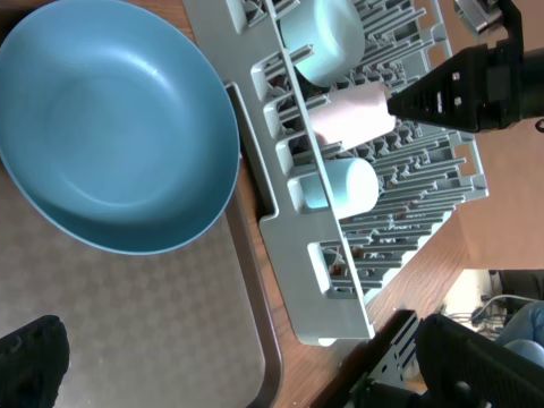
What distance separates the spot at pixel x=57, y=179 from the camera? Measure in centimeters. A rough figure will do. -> 27 cm.
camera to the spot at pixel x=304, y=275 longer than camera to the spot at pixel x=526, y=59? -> Yep.
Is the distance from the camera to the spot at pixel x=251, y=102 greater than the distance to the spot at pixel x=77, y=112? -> Yep.
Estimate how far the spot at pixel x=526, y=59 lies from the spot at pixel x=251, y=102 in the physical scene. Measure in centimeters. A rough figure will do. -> 24 cm.
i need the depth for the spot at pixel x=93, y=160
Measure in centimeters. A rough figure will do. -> 29 cm.
